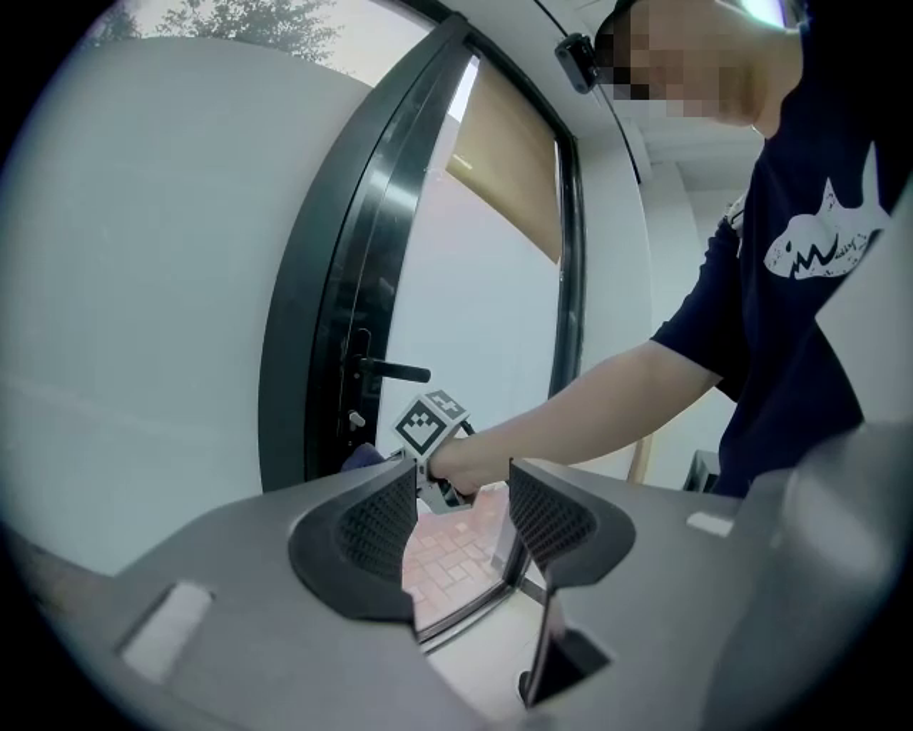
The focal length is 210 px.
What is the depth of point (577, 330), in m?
0.822
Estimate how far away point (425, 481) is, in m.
0.261
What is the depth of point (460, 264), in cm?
46.6
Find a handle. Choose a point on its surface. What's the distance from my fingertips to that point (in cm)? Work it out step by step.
Where the fingertips would meet: pixel (472, 461), depth ≈ 11.0 cm
Handle: pixel (388, 373), depth ≈ 31.8 cm
Ahead = object depth - fingertip depth = 31.8 - 11.0 = 20.8 cm
Right of the fingertips ≈ -11.3 cm
Down from the fingertips ≈ -3.7 cm
Total distance = sqrt(ahead^2 + right^2 + down^2) = sqrt(20.8^2 + (-11.3)^2 + (-3.7)^2) = 24.0 cm
